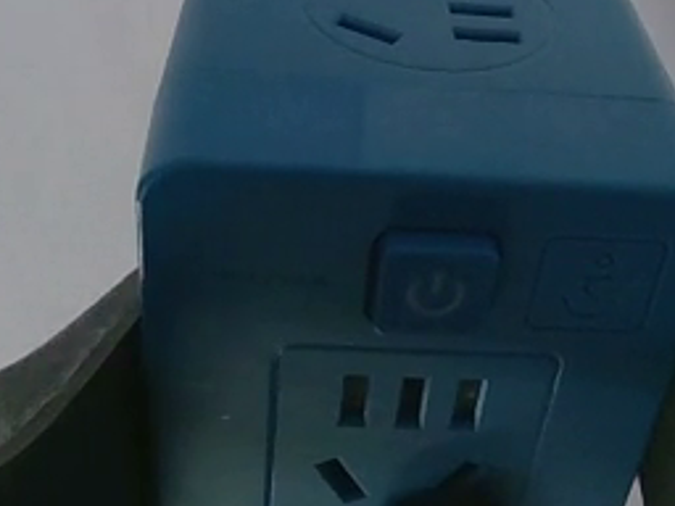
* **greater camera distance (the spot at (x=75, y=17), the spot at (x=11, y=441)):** The spot at (x=75, y=17)
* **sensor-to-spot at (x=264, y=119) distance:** 10 centimeters
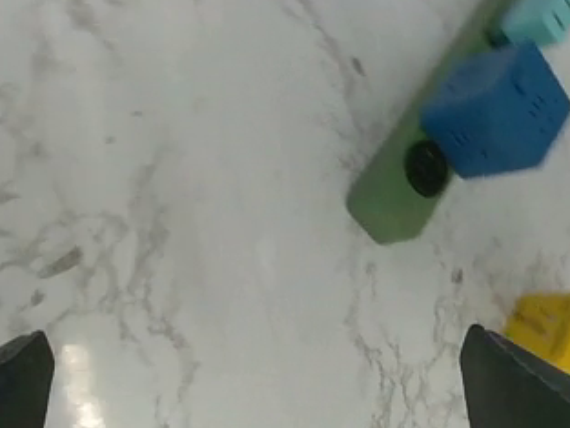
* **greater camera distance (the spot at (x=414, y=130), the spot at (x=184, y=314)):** The spot at (x=414, y=130)
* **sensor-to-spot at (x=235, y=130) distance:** 43 centimeters
